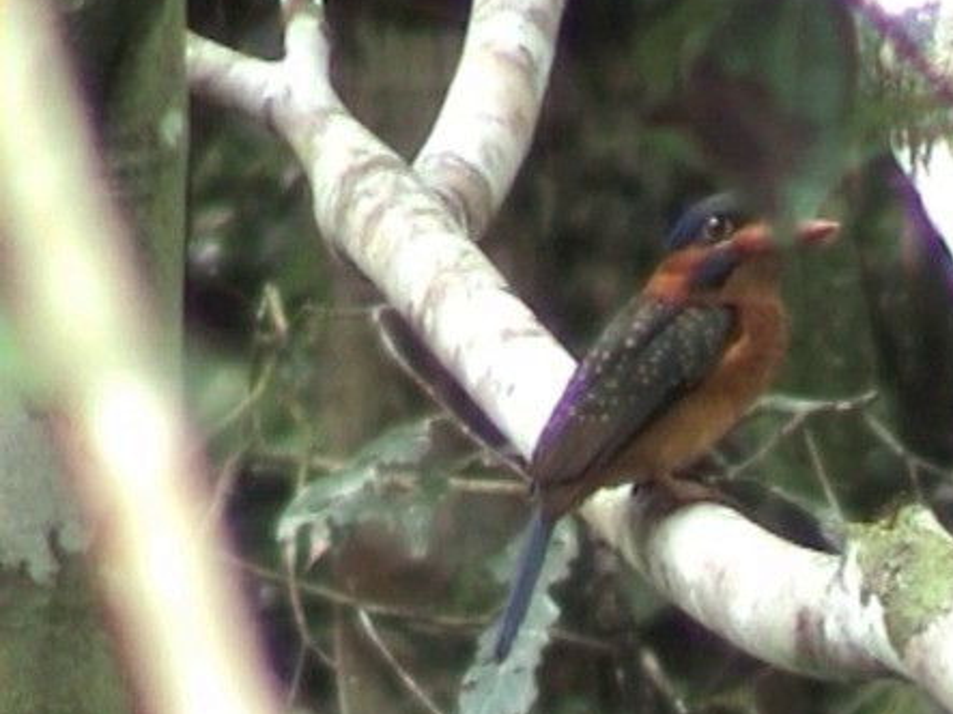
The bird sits 1.4 meters from the camera.
